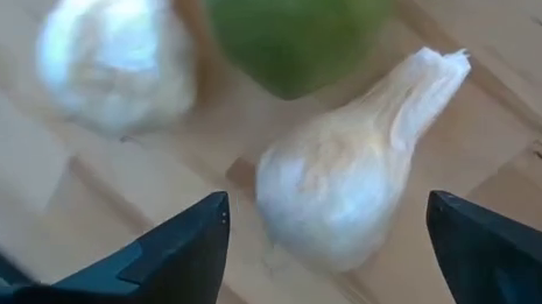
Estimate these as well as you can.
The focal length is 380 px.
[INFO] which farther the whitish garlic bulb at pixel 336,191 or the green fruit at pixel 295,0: The whitish garlic bulb.
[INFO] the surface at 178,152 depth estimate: 148 millimeters.
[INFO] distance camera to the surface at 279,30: 80 millimeters.
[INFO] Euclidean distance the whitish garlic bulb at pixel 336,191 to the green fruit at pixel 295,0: 47 millimeters.
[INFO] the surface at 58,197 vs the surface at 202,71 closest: The surface at 202,71.
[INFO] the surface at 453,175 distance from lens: 114 millimeters.
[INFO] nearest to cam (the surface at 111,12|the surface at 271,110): The surface at 111,12.
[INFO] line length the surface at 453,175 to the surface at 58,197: 170 millimeters.
